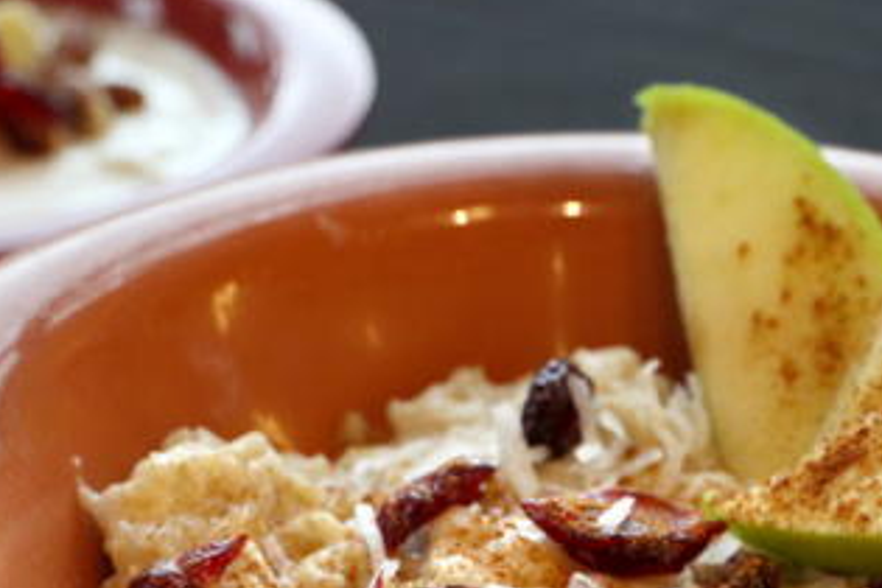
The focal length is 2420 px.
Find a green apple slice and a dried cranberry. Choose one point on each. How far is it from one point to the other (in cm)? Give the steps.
Green apple slice: pixel (763, 270), depth ≈ 26.7 cm
Dried cranberry: pixel (628, 539), depth ≈ 23.0 cm
Offset in the image plane ≈ 3.2 cm
Depth offset = 26.7 − 23.0 = 3.7 cm
Distance = √(offset in the image plane² + depth offset²) = √(3.2² + 3.7²) = 4.9 cm
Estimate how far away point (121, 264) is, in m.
0.257
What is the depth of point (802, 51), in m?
0.439
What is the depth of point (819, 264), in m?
0.264
